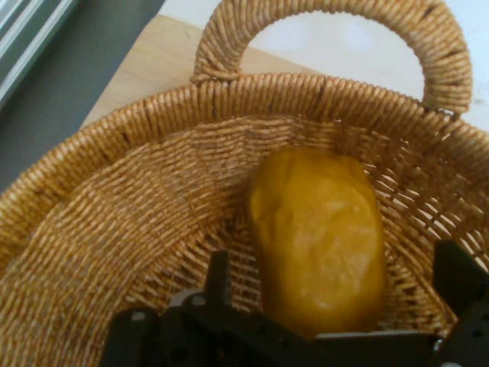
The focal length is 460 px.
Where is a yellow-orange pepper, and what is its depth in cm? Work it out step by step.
Position in the image: (320, 234)
Endpoints: (254, 248), (383, 231)
Size in the image = √((383 - 254)² + (248 - 231)²) = 130 px
Real size ≈ 5.5 cm
Distance from the camera = focal length · real size / size in the image = 460 · 5.5 / 130 = 19.5 cm
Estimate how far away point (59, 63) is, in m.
0.41
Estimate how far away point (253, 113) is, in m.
0.21
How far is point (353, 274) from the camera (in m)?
0.18
